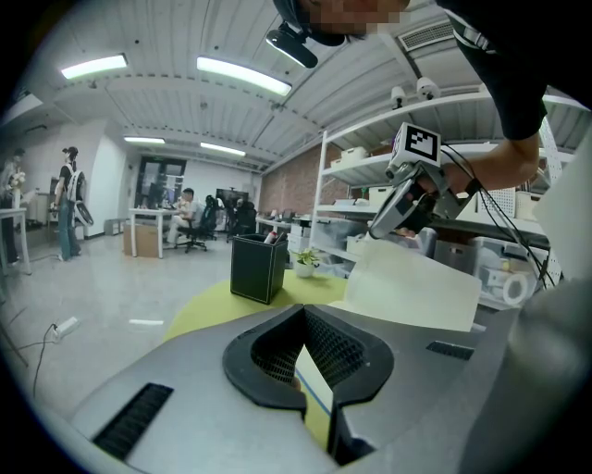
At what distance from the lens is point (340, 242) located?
150.8cm

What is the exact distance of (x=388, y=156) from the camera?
40.59 inches

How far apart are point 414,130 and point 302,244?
2009mm

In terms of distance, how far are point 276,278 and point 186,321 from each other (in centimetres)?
18.1

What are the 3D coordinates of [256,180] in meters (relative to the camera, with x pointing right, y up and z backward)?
(-1.621, 1.989, -4.910)

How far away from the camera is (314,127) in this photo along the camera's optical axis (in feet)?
8.662

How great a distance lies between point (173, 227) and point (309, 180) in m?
2.872

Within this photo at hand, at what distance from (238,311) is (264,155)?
481.6cm

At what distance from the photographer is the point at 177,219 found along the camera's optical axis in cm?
209.3

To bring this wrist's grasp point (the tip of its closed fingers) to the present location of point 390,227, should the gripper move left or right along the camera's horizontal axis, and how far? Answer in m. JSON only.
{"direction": "right", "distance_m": 0.125}

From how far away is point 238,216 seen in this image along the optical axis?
9.435ft

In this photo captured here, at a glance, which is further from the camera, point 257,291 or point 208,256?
point 208,256

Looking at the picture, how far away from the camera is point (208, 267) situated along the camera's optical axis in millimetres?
1859

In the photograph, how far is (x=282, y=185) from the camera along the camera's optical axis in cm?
370.9

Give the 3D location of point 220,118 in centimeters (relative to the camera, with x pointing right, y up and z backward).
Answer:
(-180.9, 262.5, -239.7)

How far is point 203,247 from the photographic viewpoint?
106.29 inches

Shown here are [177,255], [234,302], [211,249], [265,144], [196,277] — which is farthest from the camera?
[265,144]

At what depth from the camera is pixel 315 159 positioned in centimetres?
275.6

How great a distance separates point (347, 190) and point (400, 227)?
2.004 metres

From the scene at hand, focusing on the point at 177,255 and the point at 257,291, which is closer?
the point at 257,291

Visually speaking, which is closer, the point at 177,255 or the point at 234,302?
the point at 234,302

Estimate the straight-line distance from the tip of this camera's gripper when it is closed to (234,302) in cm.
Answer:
20.4

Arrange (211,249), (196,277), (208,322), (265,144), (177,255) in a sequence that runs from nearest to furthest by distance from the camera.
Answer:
1. (208,322)
2. (196,277)
3. (177,255)
4. (211,249)
5. (265,144)

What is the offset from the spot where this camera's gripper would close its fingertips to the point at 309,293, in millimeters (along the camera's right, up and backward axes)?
(14, -89, -209)

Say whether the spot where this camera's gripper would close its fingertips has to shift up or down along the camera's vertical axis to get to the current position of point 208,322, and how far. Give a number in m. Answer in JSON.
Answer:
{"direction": "down", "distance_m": 0.080}

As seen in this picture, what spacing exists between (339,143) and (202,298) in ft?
6.841

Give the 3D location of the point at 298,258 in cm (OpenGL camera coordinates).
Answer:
(-0.6, -7.8, -44.2)
